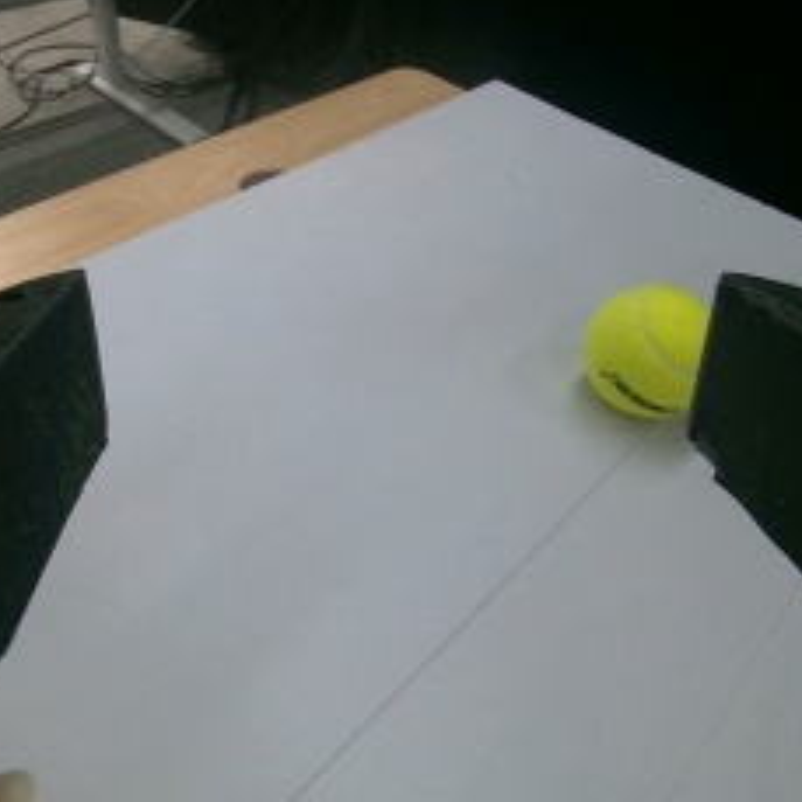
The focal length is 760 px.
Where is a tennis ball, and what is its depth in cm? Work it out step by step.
Position in the image: (646, 327)
Endpoints: (630, 411), (655, 284)
Span in the image = sqrt((655 - 630)**2 + (411 - 284)**2) = 129 px
Actual span ~ 6.3 cm
Depth = focal length * actual span / span in the image = 760 * 6.3 / 129 = 37.1 cm
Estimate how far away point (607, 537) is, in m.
0.34
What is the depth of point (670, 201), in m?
0.56
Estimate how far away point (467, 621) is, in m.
0.31
